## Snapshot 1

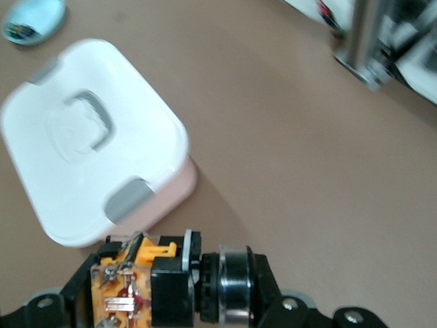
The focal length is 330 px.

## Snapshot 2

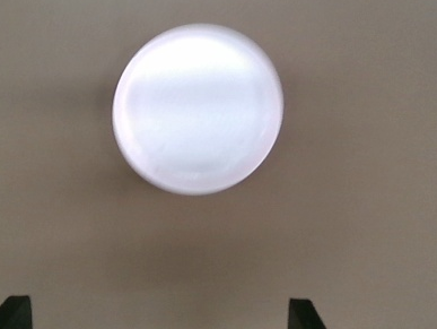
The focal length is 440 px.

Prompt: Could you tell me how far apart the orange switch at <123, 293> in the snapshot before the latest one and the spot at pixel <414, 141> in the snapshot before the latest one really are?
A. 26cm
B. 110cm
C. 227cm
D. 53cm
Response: D

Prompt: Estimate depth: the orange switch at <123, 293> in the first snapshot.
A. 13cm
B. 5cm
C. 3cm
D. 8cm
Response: A

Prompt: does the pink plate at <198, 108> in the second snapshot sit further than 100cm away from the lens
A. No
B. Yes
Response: A

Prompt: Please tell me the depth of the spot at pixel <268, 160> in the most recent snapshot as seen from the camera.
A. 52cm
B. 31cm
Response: A

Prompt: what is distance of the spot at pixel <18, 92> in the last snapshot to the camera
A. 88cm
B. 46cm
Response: B

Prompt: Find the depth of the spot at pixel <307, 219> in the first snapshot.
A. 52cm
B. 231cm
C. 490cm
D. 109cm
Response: A

